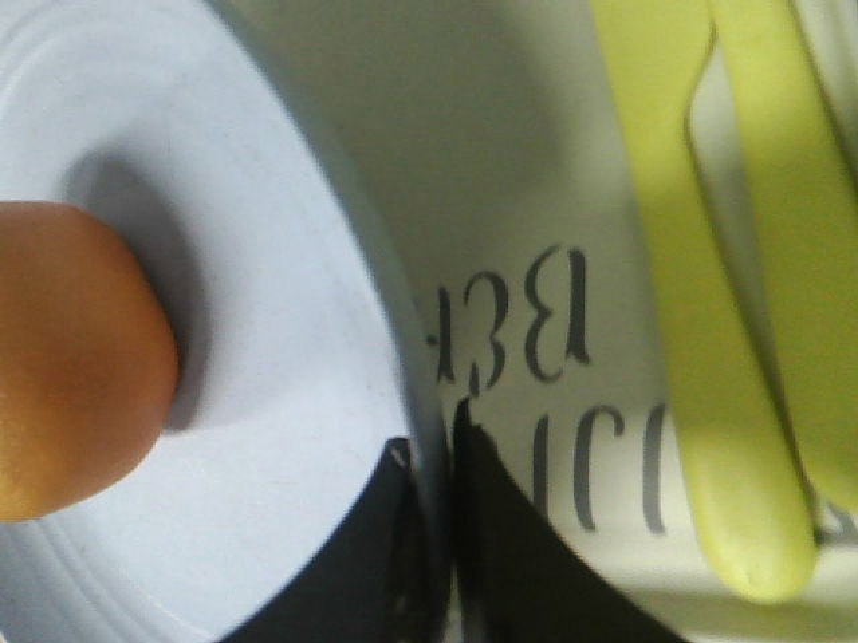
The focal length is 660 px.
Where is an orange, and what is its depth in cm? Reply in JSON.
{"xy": [66, 362], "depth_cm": 13.9}
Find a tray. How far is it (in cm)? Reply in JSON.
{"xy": [538, 162], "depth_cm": 15.4}
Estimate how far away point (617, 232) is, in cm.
14.5
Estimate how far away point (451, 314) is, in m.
0.18
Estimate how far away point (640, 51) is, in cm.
13.4
